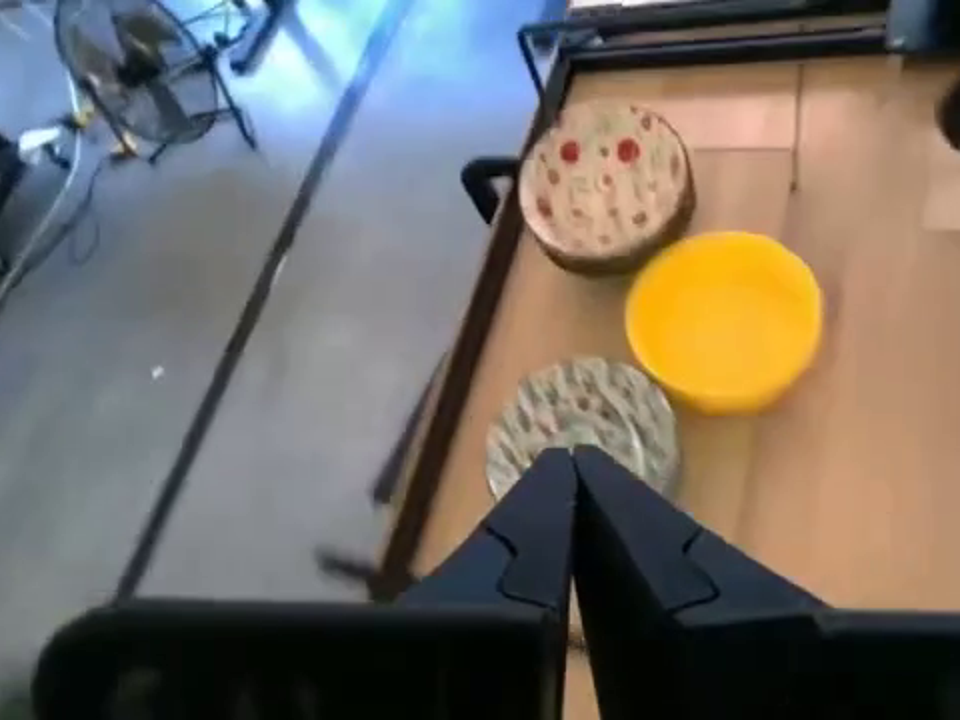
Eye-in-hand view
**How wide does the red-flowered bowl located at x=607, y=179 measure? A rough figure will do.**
I'd estimate 12 centimetres.

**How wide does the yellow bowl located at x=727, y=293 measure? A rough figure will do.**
I'd estimate 11 centimetres.

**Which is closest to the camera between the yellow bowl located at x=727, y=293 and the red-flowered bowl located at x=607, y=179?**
The yellow bowl is nearer.

